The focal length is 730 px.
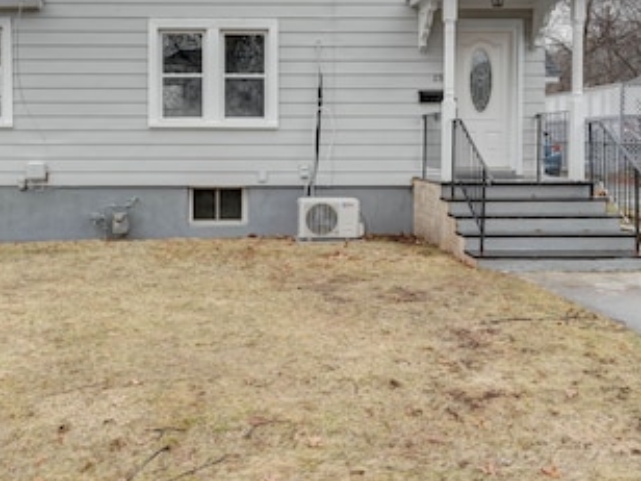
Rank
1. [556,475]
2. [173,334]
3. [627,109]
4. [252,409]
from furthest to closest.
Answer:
[627,109]
[173,334]
[252,409]
[556,475]

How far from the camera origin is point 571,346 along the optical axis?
5.20m

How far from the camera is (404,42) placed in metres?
10.2

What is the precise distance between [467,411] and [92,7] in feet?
26.3

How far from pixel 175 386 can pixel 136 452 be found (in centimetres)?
86

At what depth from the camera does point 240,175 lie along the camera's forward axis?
10.2 metres

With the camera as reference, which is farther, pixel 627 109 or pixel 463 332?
pixel 627 109

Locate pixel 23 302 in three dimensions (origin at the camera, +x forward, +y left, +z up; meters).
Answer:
(6.26, 2.60, -0.55)

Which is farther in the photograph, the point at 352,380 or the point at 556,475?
the point at 352,380

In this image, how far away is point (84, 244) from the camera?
31.4 ft

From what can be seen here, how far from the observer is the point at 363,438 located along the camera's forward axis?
3589mm

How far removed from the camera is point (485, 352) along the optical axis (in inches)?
197

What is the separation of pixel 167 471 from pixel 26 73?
7986 millimetres

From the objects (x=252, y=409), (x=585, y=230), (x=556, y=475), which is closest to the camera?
(x=556, y=475)

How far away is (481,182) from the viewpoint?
343 inches

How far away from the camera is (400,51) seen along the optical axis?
33.6 feet

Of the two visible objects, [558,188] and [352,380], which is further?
[558,188]

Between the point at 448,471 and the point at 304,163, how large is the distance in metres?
7.34

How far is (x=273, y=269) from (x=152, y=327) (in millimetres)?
2673

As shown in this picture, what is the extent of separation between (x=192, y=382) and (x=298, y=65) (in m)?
6.68

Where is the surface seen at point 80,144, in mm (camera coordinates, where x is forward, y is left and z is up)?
(9883, 3358, 1332)

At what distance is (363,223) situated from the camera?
10426mm

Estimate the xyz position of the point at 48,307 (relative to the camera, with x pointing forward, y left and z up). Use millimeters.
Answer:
(6111, 2313, -566)
